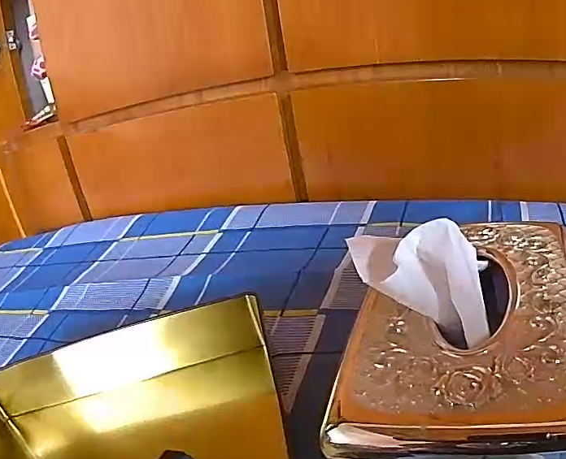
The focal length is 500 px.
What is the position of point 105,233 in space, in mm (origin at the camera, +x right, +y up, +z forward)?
(-263, 1, 704)

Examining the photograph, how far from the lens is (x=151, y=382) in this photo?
382 mm

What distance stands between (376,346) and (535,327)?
71 millimetres

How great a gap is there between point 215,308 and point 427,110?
328 millimetres

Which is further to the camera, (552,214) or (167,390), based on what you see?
(552,214)

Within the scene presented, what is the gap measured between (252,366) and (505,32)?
0.41m

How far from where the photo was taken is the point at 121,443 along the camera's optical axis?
329mm

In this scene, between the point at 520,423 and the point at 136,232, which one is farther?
the point at 136,232

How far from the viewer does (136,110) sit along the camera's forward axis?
0.67 m

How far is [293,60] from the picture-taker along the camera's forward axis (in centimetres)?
56.5

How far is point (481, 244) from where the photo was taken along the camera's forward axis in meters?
0.25

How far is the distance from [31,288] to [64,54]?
0.33m

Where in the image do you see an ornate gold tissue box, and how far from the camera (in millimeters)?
(470, 383), 175 millimeters

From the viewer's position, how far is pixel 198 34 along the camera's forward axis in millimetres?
589

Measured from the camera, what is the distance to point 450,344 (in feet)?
0.64

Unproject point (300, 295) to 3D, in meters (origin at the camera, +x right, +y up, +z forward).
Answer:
(0.015, -0.058, 0.441)

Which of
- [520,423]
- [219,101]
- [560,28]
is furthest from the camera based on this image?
[219,101]

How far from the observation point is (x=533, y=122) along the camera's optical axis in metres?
0.50
